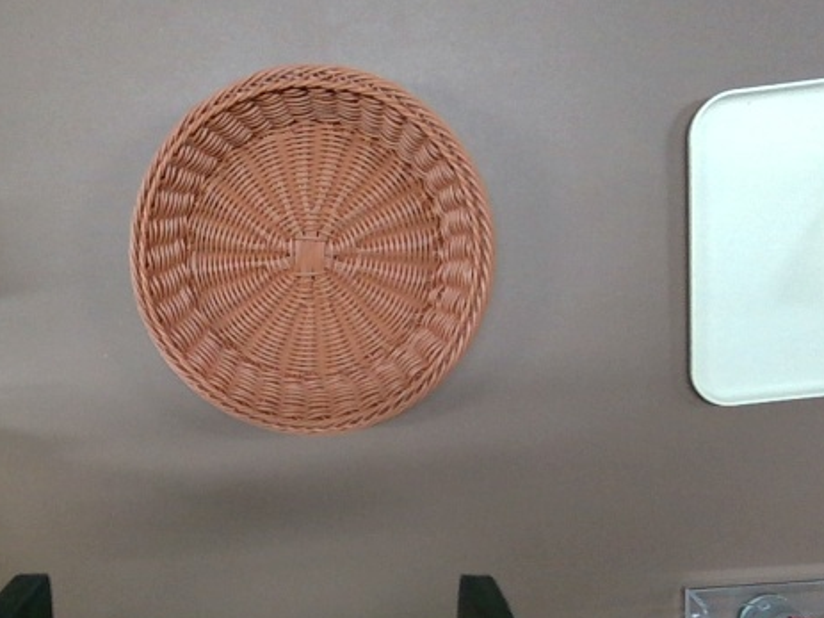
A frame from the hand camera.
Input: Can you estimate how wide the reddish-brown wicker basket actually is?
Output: Close to 29.0 cm.
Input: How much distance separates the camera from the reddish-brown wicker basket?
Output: I'd say 59.4 cm.
